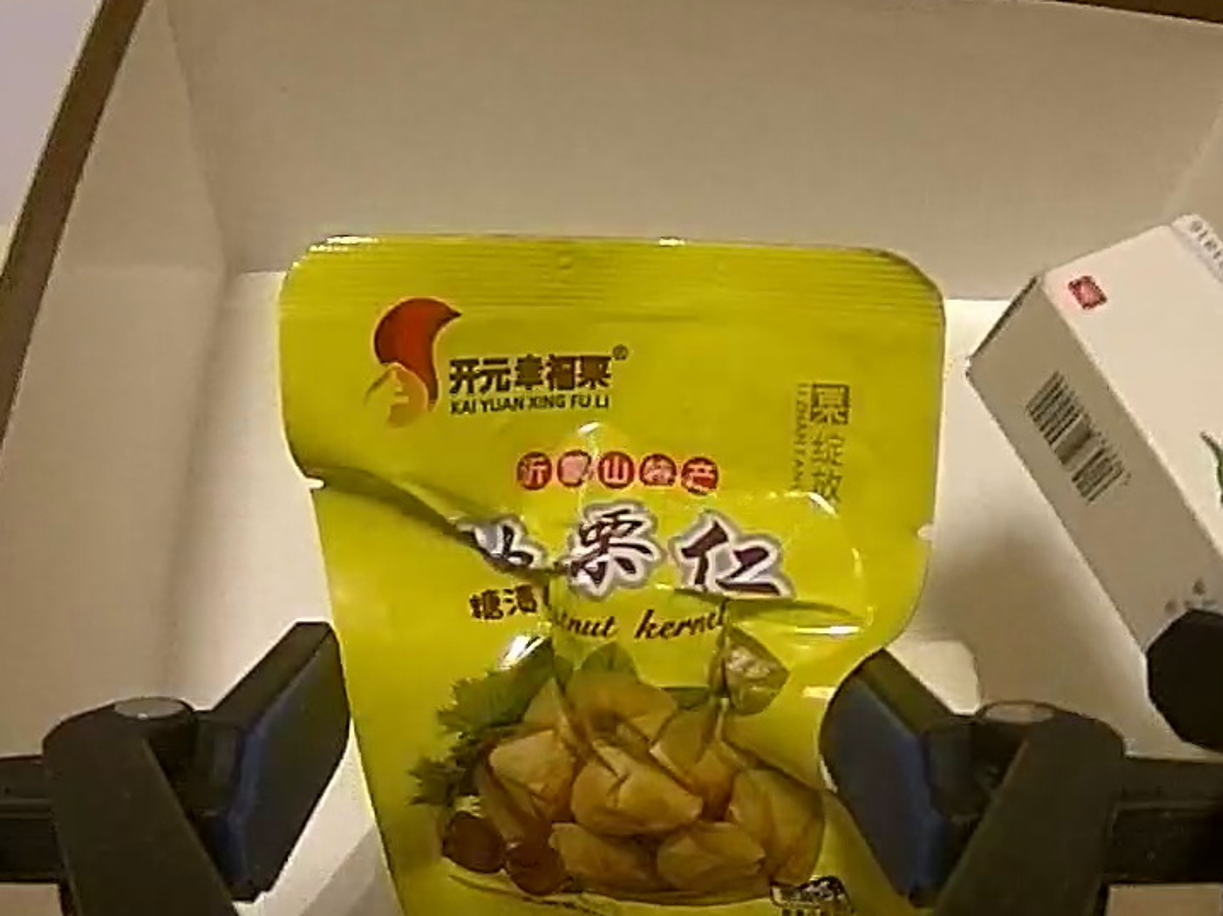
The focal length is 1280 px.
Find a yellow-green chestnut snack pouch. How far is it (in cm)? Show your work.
Position in the image: (624, 492)
Opposite edges: (330, 586), (914, 603)
Span in the image = √((914 − 330)² + (603 − 586)²) = 584 px
Real span ≈ 6.8 cm
Distance from the camera = focal length × real span ÷ span in the image = 1280 × 6.8 ÷ 584 = 14.9 cm
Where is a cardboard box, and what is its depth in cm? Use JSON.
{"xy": [1164, 409], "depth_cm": 16.2}
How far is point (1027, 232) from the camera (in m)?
0.303
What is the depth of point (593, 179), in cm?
28.8
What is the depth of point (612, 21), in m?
0.248
